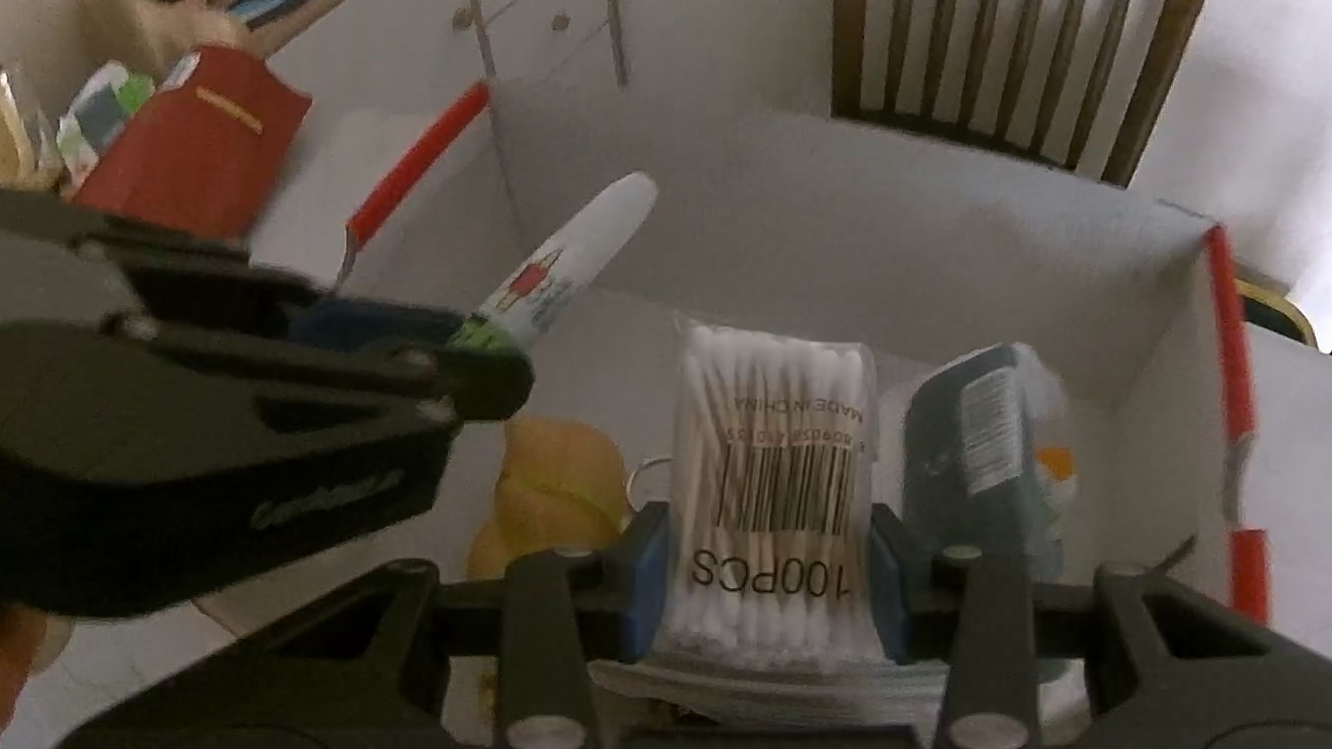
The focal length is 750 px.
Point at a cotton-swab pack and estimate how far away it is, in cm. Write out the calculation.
Pixel: (772, 418)
Edge pixels: (671, 491), (870, 506)
Size in pixels = √((870 − 671)² + (506 − 491)²) = 200 px
Real size ≈ 3.7 cm
Distance = focal length × real size / size in pixels = 750 × 3.7 / 200 = 13.9 cm
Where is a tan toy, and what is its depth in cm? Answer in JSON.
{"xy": [560, 490], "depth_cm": 22.2}
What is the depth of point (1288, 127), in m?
0.817
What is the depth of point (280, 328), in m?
0.145
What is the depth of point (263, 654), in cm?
6.0
